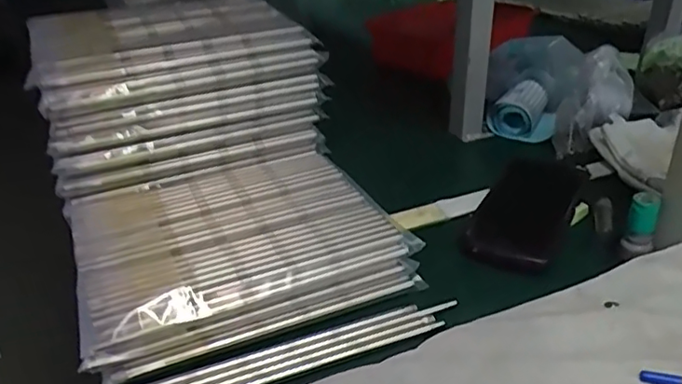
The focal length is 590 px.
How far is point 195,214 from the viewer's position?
0.500 metres

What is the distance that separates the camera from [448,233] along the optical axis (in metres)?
0.538

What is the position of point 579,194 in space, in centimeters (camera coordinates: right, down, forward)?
(23.2, 0.2, 56.8)

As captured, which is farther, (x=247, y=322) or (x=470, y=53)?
(x=470, y=53)

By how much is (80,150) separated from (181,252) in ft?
0.468

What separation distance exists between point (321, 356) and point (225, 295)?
8.1 cm

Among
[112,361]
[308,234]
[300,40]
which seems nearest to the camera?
[112,361]

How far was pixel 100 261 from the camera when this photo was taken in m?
0.442

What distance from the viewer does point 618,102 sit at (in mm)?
682

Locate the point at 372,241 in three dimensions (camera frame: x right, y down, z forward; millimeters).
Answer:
(25, 40, 465)

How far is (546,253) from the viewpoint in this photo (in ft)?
1.649

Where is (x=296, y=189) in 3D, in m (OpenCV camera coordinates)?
(-0.040, -0.002, 0.530)

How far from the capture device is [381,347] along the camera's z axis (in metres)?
0.422

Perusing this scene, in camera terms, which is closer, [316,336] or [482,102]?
[316,336]

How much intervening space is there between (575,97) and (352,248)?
36.7cm

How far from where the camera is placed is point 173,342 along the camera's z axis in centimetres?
40.5

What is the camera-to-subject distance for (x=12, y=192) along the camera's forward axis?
518 mm

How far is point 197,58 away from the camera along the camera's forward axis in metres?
0.542

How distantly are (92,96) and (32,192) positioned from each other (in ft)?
0.334

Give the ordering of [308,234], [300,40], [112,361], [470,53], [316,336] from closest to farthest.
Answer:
1. [112,361]
2. [316,336]
3. [308,234]
4. [300,40]
5. [470,53]

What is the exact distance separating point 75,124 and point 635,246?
48.5cm

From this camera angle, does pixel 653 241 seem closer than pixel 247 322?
No

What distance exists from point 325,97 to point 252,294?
0.751ft
